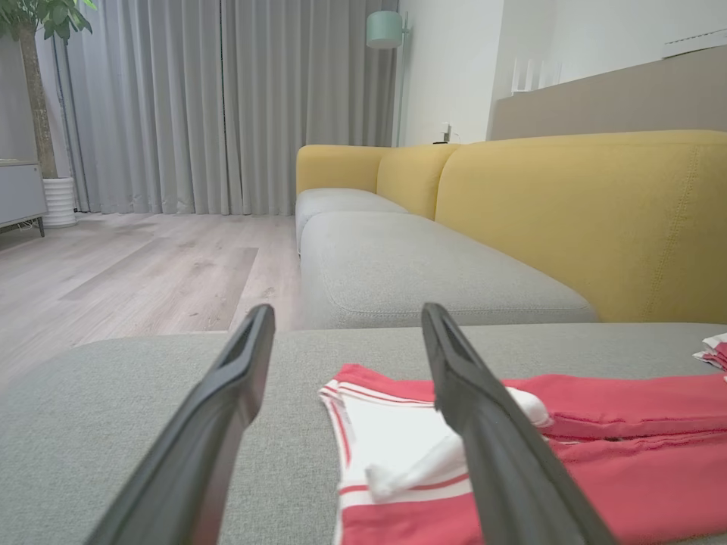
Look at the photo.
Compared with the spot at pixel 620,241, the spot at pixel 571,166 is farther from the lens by 0.16 m.
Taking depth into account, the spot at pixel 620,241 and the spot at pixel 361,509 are 0.78 m apart.
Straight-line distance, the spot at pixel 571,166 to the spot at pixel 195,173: 3.40 m.
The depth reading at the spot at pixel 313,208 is 1.80 m.
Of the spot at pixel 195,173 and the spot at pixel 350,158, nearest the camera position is the spot at pixel 350,158.
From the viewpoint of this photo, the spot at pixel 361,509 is 0.21 m away.
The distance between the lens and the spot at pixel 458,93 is 2.24 m.
